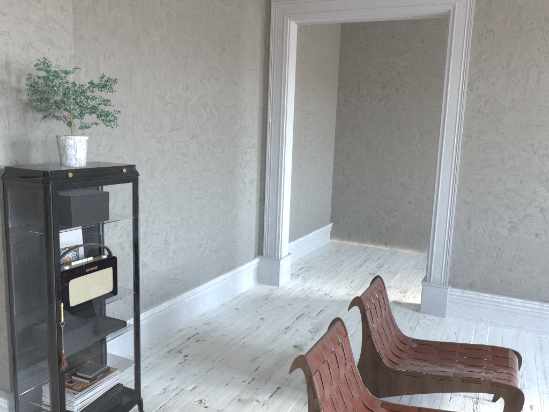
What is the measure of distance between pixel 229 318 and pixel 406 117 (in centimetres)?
399

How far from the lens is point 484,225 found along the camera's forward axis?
4266 millimetres

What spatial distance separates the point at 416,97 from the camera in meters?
6.63

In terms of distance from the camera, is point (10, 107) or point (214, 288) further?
point (214, 288)

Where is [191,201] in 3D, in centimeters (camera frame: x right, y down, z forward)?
(-88, -4, 403)

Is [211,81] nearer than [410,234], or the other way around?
[211,81]

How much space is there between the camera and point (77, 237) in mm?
2202

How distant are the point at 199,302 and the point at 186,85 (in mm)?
1889

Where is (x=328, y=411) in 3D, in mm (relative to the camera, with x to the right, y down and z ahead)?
(148, 907, 2101)

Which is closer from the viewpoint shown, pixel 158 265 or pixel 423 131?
pixel 158 265

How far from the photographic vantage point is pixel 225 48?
427 cm

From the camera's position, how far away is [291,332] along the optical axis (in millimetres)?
3997

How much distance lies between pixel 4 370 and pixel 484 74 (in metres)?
4.06

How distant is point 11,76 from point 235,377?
2242 millimetres

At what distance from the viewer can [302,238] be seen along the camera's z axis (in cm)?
630

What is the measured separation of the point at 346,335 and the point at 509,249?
2391mm

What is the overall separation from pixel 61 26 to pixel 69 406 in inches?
75.4

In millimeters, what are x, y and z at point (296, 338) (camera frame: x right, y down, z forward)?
(14, 1085, 3882)

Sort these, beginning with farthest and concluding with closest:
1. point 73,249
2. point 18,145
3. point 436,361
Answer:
point 436,361
point 18,145
point 73,249

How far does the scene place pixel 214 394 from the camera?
3.03m

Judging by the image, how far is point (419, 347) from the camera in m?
3.12

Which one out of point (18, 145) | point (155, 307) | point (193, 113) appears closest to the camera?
point (18, 145)

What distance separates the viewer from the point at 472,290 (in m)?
4.38
